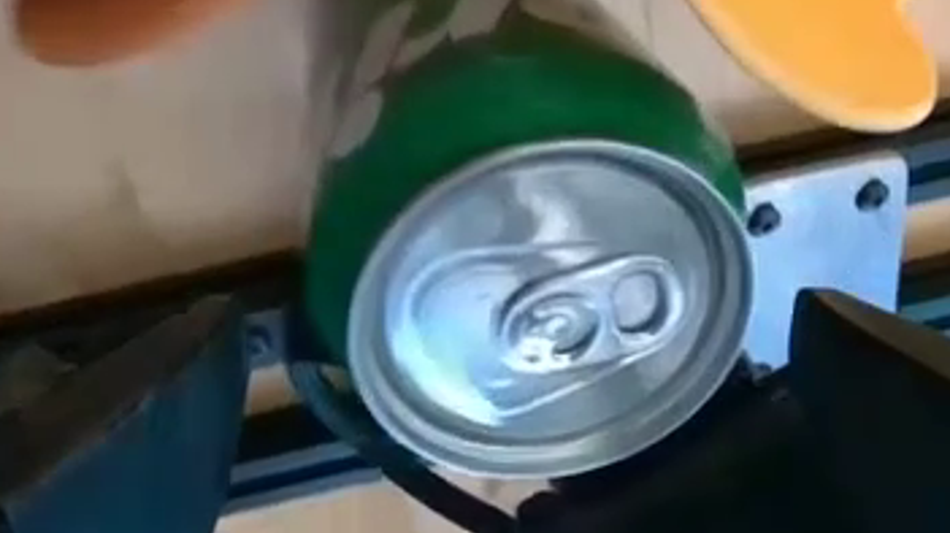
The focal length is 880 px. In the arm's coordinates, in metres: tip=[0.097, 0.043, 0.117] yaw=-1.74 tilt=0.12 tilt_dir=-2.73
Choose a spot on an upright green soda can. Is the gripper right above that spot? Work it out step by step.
Upright green soda can: pixel (526, 293)
Where the gripper would land: (456, 47)
Gap right in the picture ≈ 0.001 m
Gap up in the picture ≈ 0.002 m
Picture right, in the arm's axes = (cos(yaw), sin(yaw)) = (cos(-1.74), sin(-1.74)) = (-0.168, -0.986)
Picture up, in the arm's axes = (-sin(yaw), cos(yaw)) = (0.986, -0.168)
Move = gap right × picture right + gap up × picture up = 0.001 × (-0.168, -0.986) + 0.002 × (0.986, -0.168) = (0.002, -0.001) m
Goal = tip + move = (0.097, 0.043) + (0.002, -0.001) = (0.099, 0.042) m
Distance to move = √(0.002² + (-0.001)²) = 0.002 m
Lined up (within 0.02 m)? 0.002 < 0.02, so yes
